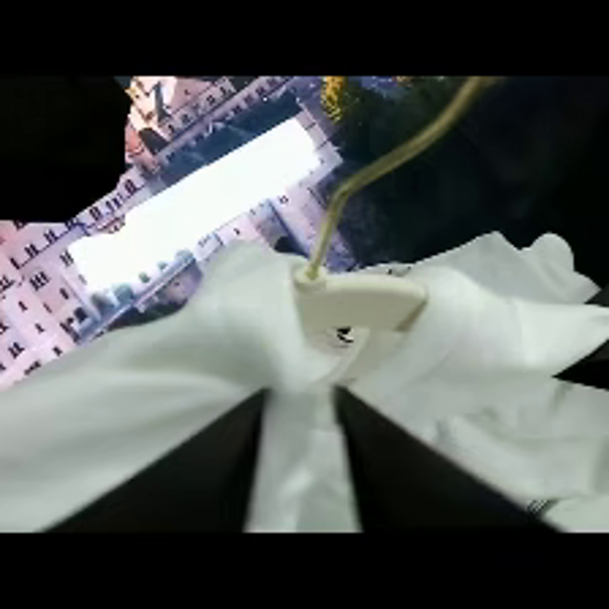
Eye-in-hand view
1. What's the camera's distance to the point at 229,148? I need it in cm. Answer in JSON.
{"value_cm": 58.2}
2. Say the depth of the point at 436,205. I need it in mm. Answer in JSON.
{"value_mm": 596}
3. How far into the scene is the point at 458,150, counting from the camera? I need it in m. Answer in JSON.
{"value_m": 0.613}
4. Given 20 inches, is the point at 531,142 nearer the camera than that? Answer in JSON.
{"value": false}
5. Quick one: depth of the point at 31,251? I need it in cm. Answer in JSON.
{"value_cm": 53.8}
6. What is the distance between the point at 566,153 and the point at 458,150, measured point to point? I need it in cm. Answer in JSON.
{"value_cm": 11.0}
